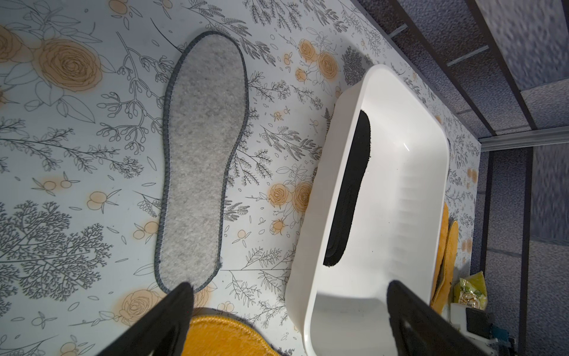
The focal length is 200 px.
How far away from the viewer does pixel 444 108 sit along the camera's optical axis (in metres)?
0.512

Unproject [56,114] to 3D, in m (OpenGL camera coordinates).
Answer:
(-0.185, 0.047, -0.160)

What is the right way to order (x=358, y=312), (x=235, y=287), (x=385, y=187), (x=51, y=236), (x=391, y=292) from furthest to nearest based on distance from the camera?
(x=385, y=187) → (x=358, y=312) → (x=235, y=287) → (x=51, y=236) → (x=391, y=292)

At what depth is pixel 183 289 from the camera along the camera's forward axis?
8.8 centimetres

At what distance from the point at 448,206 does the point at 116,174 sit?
2.174ft

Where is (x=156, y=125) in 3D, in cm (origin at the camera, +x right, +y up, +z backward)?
(-12.9, 4.8, -19.6)

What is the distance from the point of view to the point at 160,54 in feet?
0.649

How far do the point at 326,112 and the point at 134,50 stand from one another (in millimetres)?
238

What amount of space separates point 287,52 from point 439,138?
0.298 m

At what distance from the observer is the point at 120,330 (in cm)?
17.8

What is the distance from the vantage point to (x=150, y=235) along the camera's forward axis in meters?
0.192

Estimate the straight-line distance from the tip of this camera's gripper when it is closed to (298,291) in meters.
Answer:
0.147

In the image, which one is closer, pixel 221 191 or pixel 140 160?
pixel 140 160

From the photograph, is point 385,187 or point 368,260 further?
point 385,187

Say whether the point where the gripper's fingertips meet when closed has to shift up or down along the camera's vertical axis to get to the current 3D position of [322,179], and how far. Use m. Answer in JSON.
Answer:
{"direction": "up", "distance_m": 0.047}

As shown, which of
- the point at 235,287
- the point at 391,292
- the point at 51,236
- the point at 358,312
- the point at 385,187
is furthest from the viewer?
the point at 385,187

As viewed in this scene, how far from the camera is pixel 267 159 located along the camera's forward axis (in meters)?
0.255

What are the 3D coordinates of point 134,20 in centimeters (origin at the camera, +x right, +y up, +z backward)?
(-14.3, 13.7, -18.7)

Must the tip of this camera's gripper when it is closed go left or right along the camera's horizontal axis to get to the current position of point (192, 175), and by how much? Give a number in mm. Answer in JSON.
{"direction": "left", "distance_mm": 100}

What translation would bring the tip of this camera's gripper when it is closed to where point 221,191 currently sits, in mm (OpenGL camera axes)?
(-73, 35, -128)

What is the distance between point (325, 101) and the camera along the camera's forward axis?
307mm

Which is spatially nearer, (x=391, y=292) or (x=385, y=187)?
(x=391, y=292)

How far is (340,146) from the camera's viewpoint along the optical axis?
0.236 meters

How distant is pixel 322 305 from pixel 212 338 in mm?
154

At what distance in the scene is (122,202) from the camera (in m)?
0.180

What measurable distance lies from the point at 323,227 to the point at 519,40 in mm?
526

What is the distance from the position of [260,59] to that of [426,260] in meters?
0.385
